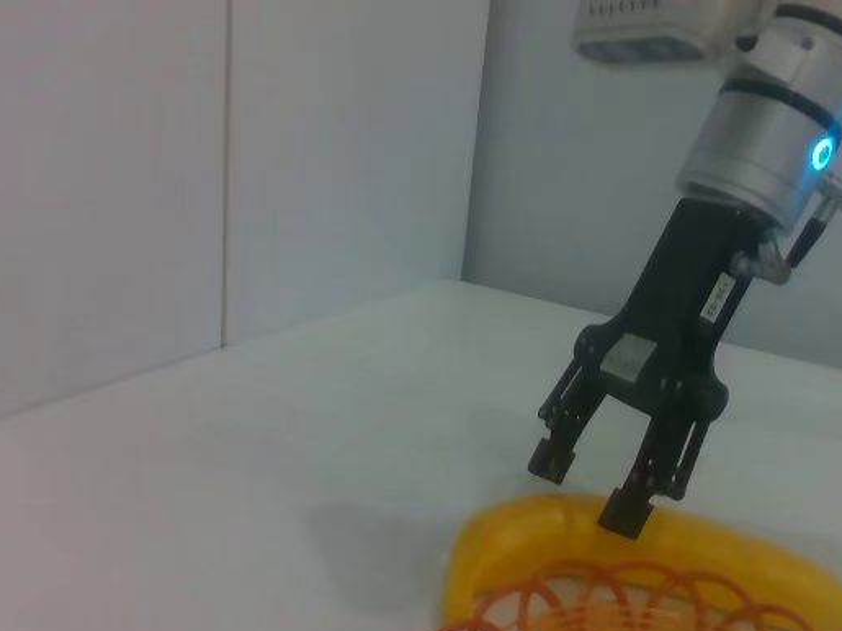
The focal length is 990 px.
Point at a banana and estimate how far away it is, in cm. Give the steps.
Pixel: (734, 572)
Endpoints: (450, 556), (823, 569)
Size in pixels = sqrt((823 - 450)^2 + (569 - 556)^2) = 373 px
Physical size: about 17.6 cm
Depth = focal length * physical size / size in pixels = 990 * 17.6 / 373 = 46.7 cm
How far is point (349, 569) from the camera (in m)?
0.460
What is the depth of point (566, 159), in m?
1.030
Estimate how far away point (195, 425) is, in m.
0.596
